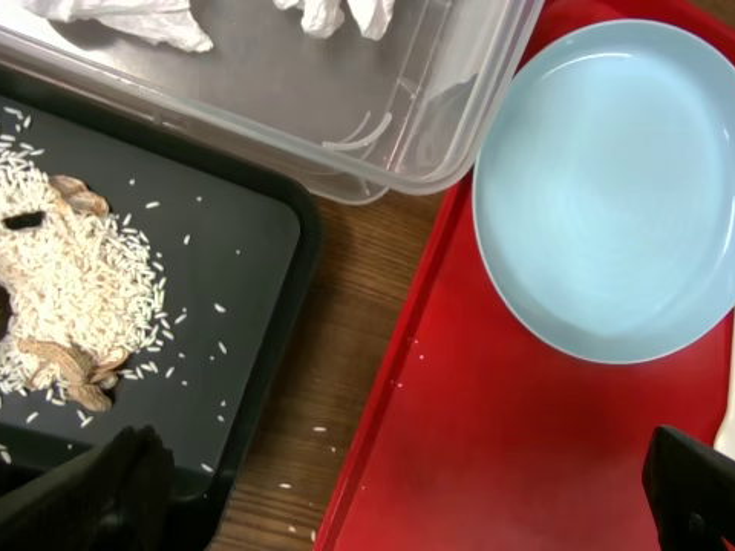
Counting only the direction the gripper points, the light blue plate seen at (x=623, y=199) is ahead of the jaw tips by 208 millimeters.
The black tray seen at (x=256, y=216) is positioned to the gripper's left.
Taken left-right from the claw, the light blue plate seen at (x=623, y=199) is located 125 millimeters to the right.
